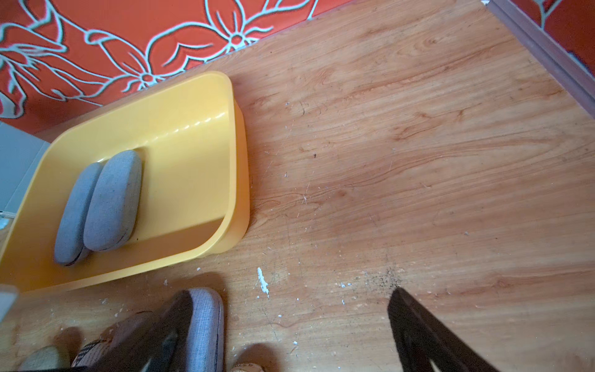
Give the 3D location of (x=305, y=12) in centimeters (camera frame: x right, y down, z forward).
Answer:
(2.7, -31.9, 42.2)

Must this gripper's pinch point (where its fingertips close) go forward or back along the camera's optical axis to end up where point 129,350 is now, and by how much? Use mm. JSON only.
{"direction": "back", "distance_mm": 33}

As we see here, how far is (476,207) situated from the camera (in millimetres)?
213

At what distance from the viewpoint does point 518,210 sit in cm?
20.2

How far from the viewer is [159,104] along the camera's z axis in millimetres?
335

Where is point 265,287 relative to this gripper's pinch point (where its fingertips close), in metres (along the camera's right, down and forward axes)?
(-0.031, 0.064, 0.148)

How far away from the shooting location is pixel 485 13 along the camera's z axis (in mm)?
298

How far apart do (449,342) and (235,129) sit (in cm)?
25.0

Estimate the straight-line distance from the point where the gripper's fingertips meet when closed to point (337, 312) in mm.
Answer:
147

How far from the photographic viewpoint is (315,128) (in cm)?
30.7

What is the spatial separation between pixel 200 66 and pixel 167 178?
9.87 inches

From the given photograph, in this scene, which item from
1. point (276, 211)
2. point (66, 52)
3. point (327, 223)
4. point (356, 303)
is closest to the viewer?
point (356, 303)

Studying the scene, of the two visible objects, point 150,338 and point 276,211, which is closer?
point 150,338

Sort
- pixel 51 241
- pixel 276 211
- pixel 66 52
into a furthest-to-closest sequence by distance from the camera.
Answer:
pixel 66 52 > pixel 51 241 > pixel 276 211

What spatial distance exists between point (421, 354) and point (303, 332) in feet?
0.539

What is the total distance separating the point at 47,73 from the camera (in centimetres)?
45.2

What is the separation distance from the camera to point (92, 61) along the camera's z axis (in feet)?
1.461

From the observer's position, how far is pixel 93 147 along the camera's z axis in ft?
1.264

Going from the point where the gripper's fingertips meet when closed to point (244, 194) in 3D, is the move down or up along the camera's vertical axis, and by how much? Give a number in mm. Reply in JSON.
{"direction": "up", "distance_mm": 36}

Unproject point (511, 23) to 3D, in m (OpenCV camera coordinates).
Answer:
(0.297, -0.199, 0.280)

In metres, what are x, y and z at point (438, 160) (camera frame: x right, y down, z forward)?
(0.169, -0.023, 0.241)

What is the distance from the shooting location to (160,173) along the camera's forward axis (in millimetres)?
360

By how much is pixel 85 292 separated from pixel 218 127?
310 mm

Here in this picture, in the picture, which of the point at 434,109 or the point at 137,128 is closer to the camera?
the point at 434,109

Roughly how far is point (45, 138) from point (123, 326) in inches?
23.41

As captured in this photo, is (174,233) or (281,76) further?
(281,76)

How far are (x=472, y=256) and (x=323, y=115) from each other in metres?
0.233
